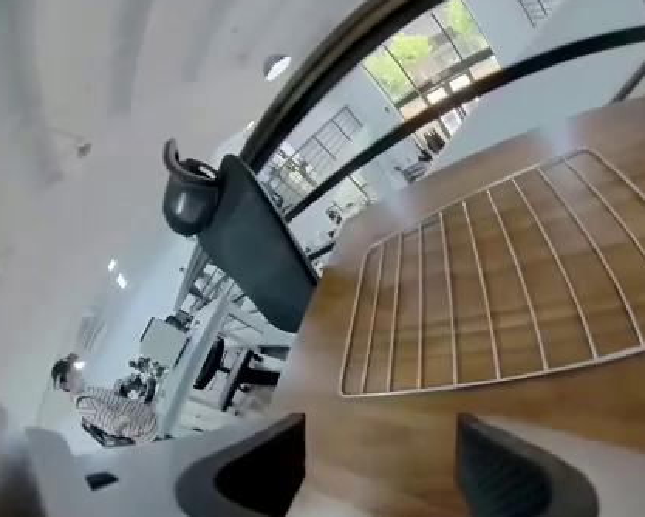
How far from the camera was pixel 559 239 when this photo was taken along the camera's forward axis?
12.7 centimetres

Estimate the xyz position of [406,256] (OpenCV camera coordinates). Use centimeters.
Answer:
(10.1, -0.5, 27.4)

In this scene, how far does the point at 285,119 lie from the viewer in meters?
0.53

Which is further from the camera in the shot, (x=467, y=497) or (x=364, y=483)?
(x=364, y=483)

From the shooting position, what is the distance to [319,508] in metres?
0.14

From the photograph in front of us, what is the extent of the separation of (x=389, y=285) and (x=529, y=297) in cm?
15.8

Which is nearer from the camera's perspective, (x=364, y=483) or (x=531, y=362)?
(x=531, y=362)

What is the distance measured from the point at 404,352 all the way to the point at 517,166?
254 millimetres

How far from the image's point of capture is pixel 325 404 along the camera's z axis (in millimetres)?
222

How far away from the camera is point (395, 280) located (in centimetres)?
26.1

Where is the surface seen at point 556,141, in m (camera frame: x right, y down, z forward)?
(0.262, -0.157, 0.183)

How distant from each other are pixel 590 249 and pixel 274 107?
1.976 feet

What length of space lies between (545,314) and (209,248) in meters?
0.86

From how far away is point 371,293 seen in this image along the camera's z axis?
0.926 feet

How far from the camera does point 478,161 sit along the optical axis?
0.28 meters

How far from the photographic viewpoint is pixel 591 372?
64 millimetres

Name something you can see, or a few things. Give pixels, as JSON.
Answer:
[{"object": "wire rack", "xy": [528, 273]}]
